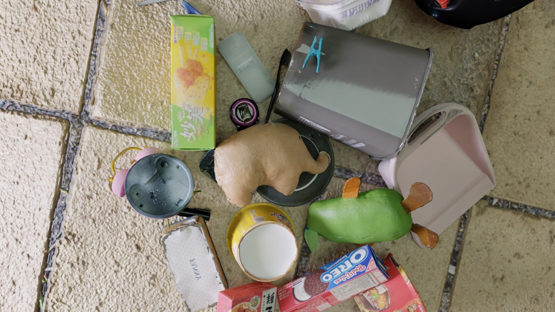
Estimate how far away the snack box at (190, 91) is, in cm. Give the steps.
Edges: (192, 14), (193, 150)
Real span ≈ 23.4 cm
Span in pixels = √((193 - 192)² + (150 - 14)²) = 136 px
Focal length ≈ 400 px
Distance from the camera = focal length · real span / span in pixels = 400 · 23.4 / 136 = 68.8 cm
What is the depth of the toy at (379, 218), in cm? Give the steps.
Edges: (305, 237), (437, 234)
Real span ≈ 24.8 cm
Span in pixels = √((437 - 305)² + (237 - 234)²) = 132 px
Distance from the camera = focal length · real span / span in pixels = 400 · 24.8 / 132 = 75.2 cm
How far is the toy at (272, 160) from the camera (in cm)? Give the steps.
Edges: (216, 182), (328, 153)
Real span ≈ 21.0 cm
Span in pixels = √((328 - 216)² + (182 - 153)²) = 116 px
Distance from the camera = focal length · real span / span in pixels = 400 · 21.0 / 116 = 72.4 cm
